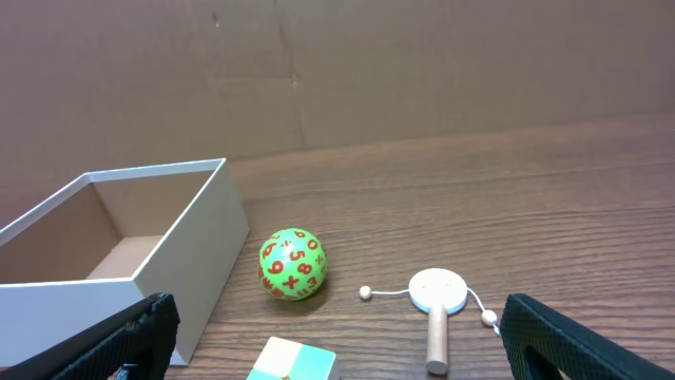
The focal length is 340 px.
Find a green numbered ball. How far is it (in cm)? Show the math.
Pixel: (291, 260)
Edge pixels: (292, 228), (292, 300)
Size in pixels = 300 - 228 = 72 px
True size ~ 6.3 cm
Depth = focal length * true size / size in pixels = 340 * 6.3 / 72 = 29.8 cm
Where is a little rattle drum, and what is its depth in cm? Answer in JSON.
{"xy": [437, 289], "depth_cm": 30.4}
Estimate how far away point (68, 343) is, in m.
0.066
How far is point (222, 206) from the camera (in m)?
0.368
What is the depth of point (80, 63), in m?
0.568
